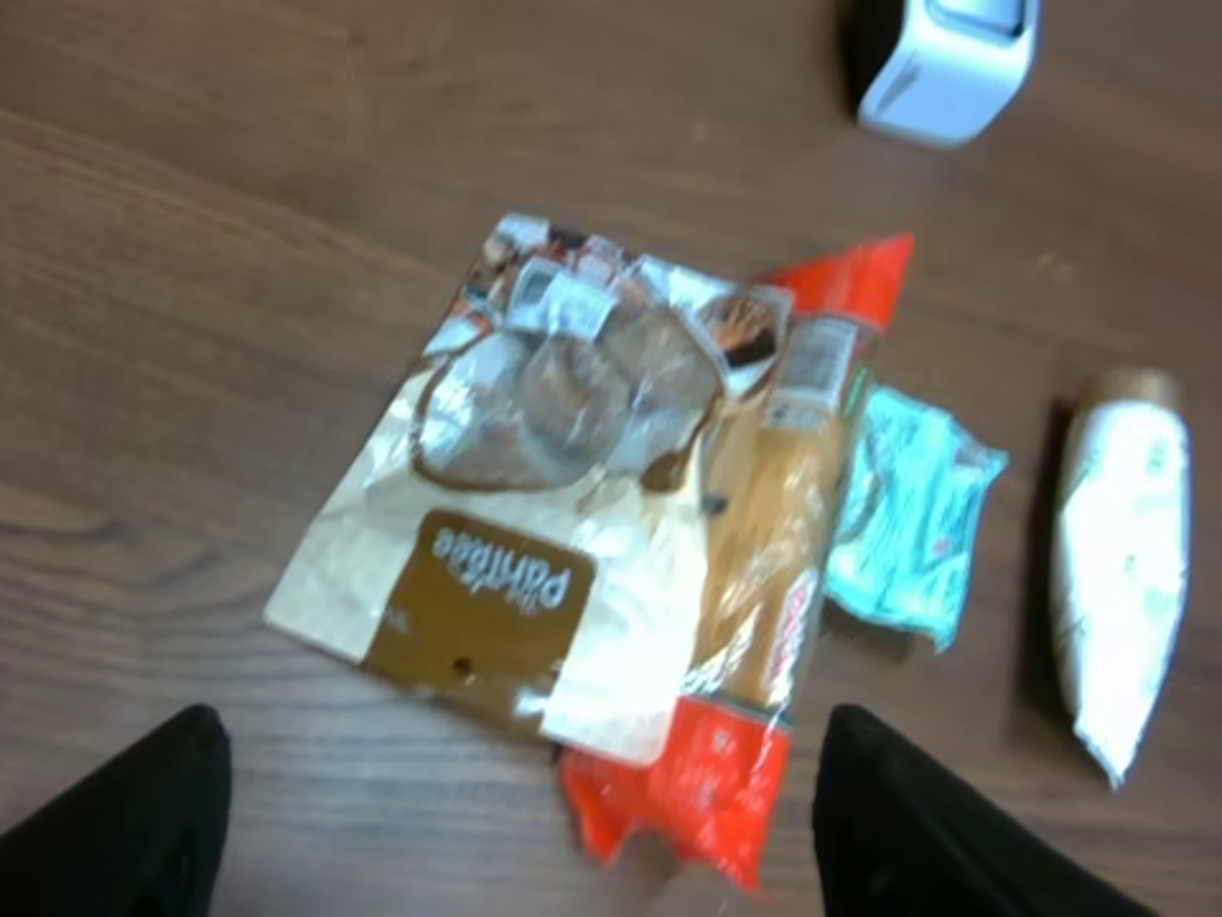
1. How about the brown label, does it exceed 30 millimetres across?
[a] Yes [b] No
[a] Yes
2. How far would I have to move to get from the brown label near <492, 589> to the mint green packet near <922, 469> in a straight line?
[a] 227 millimetres [b] 791 millimetres [c] 423 millimetres
[a] 227 millimetres
